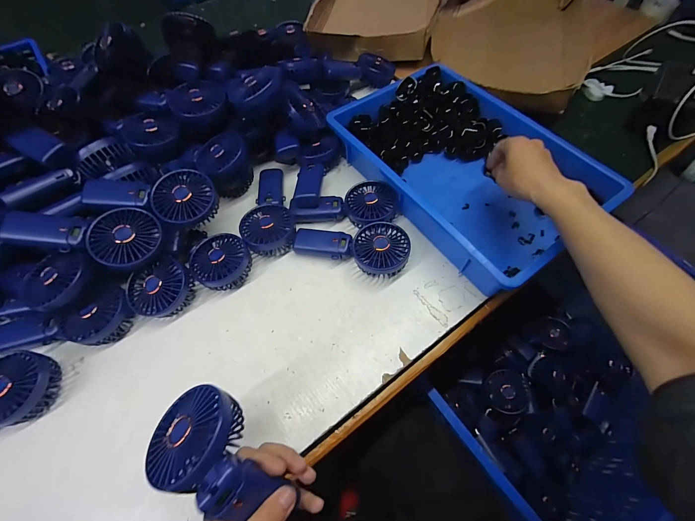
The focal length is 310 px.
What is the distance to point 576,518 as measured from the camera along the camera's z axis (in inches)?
25.31

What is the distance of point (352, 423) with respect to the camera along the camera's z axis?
1.351 ft

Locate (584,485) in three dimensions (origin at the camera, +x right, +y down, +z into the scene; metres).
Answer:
(0.513, 0.488, 0.672)

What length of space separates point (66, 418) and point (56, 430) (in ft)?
0.051

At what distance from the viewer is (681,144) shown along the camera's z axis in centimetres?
65.4

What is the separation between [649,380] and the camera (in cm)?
29.9

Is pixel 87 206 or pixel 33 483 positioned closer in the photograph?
pixel 33 483

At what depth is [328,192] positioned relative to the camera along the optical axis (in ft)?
1.901

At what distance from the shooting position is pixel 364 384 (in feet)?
1.349

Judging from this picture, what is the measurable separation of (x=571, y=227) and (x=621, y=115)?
23.26 inches

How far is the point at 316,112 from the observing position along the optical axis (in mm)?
569

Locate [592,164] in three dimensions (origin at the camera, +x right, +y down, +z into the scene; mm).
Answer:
(397, -156, 502)

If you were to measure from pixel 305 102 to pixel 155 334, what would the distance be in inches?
17.61

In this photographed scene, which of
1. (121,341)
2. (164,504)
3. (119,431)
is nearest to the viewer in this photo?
(164,504)

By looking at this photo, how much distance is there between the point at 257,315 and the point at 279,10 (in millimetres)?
1102

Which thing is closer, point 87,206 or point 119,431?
point 119,431

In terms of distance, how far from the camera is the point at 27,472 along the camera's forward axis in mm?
378

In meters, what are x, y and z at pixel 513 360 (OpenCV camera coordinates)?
(0.394, 0.239, 0.738)

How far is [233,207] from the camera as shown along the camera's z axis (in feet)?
1.890

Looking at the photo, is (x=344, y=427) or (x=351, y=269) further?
(x=351, y=269)

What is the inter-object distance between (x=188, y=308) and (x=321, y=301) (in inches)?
8.08

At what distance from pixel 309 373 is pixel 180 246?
0.274 m

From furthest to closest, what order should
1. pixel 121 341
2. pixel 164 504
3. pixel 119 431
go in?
pixel 121 341 > pixel 119 431 > pixel 164 504
